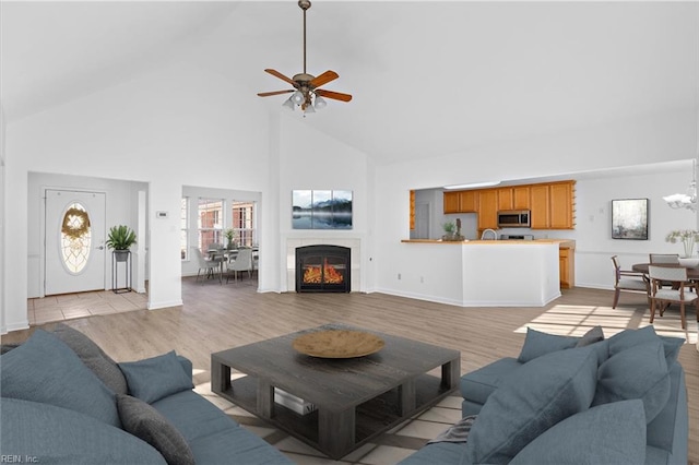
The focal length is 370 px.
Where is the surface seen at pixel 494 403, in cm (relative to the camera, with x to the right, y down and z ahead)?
(51, 61, 133)

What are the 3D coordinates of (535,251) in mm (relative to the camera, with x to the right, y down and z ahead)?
(3002, 308, 6031)

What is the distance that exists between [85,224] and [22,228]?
271 cm

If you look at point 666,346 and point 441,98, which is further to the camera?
point 441,98

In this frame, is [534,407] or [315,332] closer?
[534,407]

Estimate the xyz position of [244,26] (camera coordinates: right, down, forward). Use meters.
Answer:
(-1.41, -2.75, 5.00)

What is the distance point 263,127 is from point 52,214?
167 inches

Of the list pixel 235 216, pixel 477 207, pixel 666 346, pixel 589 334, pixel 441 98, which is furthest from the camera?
pixel 235 216

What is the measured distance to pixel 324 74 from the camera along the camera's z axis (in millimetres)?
3674

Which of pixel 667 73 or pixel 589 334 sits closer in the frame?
pixel 589 334

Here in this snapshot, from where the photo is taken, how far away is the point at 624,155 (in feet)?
15.4

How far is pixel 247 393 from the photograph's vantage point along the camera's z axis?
9.16ft

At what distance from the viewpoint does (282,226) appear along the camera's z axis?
759cm

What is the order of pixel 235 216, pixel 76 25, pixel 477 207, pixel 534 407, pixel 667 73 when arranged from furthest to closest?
pixel 235 216 > pixel 477 207 > pixel 667 73 > pixel 76 25 > pixel 534 407

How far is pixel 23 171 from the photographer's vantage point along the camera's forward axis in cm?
486

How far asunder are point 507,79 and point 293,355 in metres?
3.98

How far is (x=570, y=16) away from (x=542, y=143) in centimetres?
216

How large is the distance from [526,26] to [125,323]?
5.95m

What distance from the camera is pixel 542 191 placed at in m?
8.17

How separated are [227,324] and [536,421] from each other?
14.5 ft

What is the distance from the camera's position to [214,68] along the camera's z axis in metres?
6.58

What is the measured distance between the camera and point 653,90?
4090 millimetres

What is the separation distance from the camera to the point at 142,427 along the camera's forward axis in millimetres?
1260
